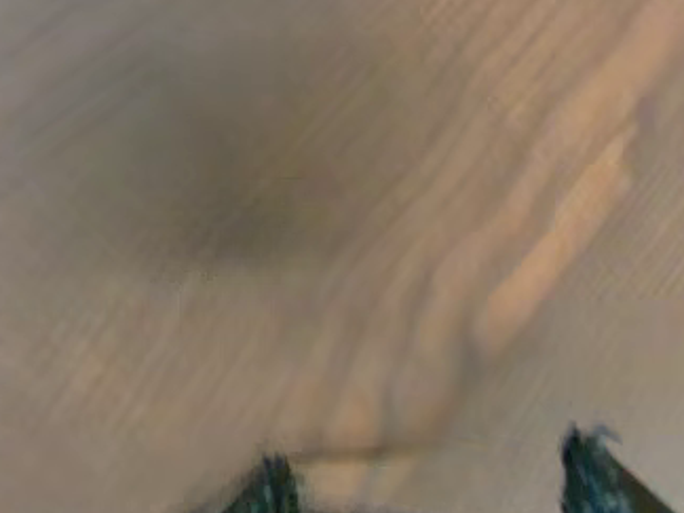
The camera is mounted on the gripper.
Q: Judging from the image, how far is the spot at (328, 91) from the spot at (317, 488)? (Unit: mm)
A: 166 mm.
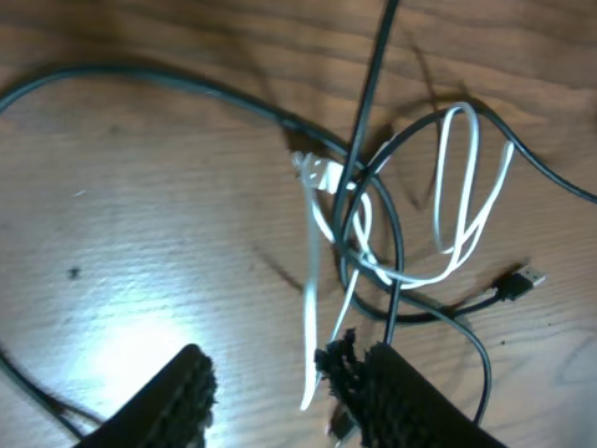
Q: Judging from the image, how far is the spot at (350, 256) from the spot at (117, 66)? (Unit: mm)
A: 142 mm.
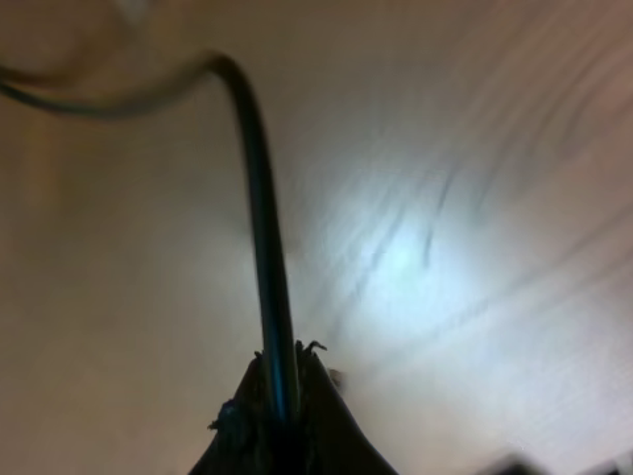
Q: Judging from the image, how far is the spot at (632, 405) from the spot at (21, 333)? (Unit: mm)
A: 417 mm.
